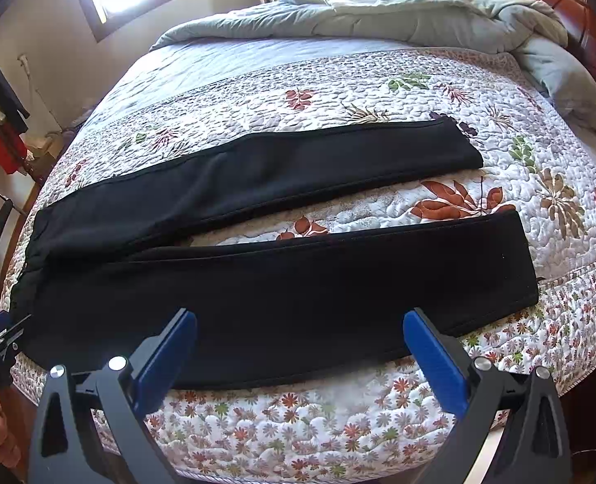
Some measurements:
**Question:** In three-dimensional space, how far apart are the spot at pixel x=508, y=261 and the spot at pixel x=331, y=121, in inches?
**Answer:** Approximately 12.3 in.

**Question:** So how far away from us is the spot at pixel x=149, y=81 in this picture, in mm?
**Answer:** It's about 720 mm away.

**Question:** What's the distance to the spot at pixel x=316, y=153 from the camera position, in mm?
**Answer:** About 306 mm from the camera.

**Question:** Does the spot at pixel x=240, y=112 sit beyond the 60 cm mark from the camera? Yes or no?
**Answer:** no

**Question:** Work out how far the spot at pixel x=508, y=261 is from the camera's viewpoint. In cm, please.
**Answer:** About 20.1 cm.

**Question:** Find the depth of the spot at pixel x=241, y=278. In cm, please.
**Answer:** Maybe 24.0 cm.

